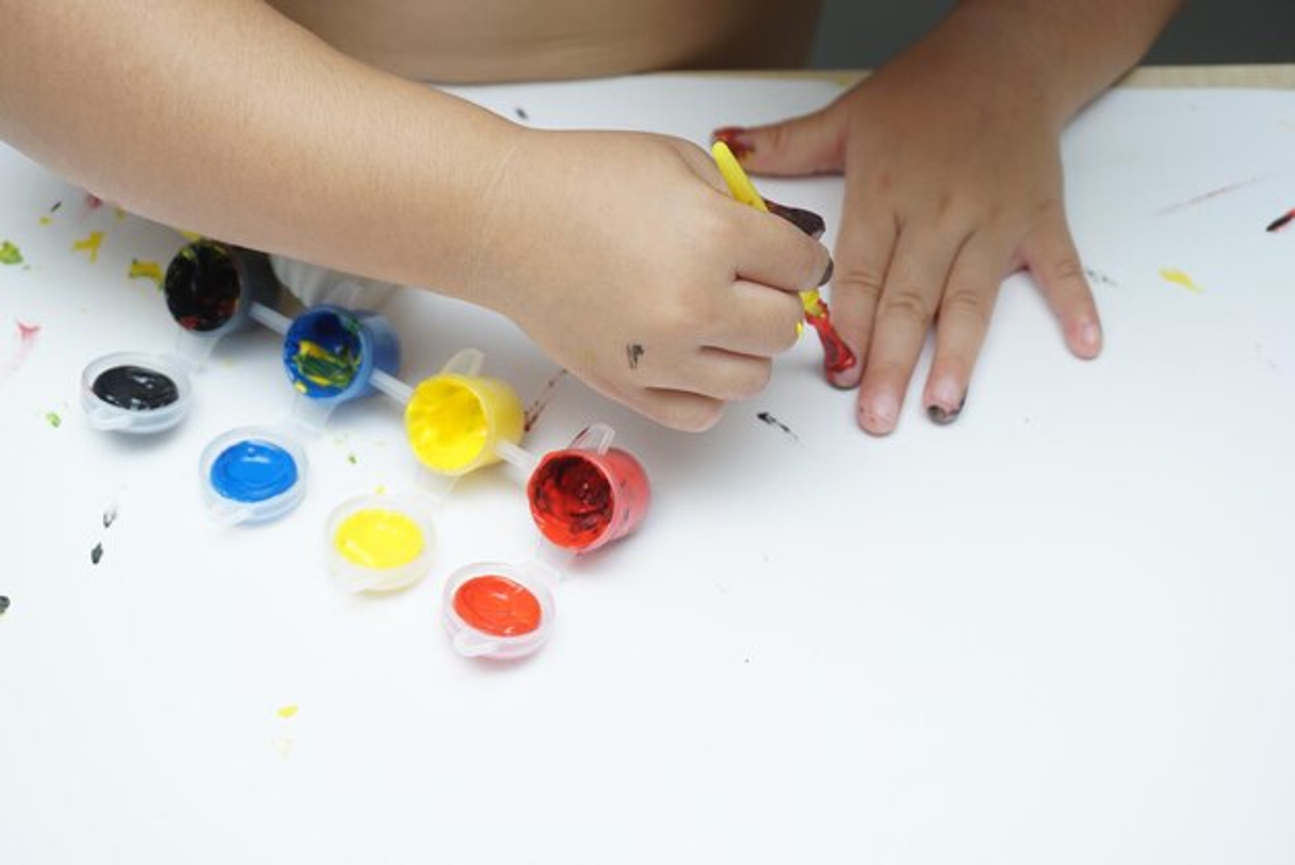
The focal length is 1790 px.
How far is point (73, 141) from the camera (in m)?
0.446
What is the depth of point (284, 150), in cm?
43.8
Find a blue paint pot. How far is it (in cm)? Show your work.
Pixel: (338, 352)
Endpoints: (284, 361), (398, 344)
Span in pixels = sqrt((398 - 284)**2 + (361 - 344)**2) = 115 px
True span ~ 3.0 cm
Distance from the camera = focal length * true span / span in pixels = 1790 * 3.0 / 115 = 46.7 cm
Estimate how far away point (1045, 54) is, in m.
0.551
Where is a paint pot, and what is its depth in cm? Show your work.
Pixel: (462, 416)
Endpoints: (425, 464), (495, 379)
Span in pixels = sqrt((495 - 425)**2 + (464 - 379)**2) = 110 px
True span ~ 2.8 cm
Distance from the camera = focal length * true span / span in pixels = 1790 * 2.8 / 110 = 45.6 cm
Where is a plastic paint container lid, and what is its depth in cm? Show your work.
Pixel: (499, 609)
Endpoints: (445, 619), (551, 599)
Span in pixels = sqrt((551 - 445)**2 + (619 - 599)**2) = 108 px
True span ~ 2.6 cm
Distance from the camera = focal length * true span / span in pixels = 1790 * 2.6 / 108 = 43.1 cm
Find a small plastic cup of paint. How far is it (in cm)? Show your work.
Pixel: (588, 493)
Endpoints: (536, 526), (636, 460)
Span in pixels = sqrt((636 - 536)**2 + (526 - 460)**2) = 120 px
True span ~ 3.0 cm
Distance from the camera = focal length * true span / span in pixels = 1790 * 3.0 / 120 = 44.8 cm
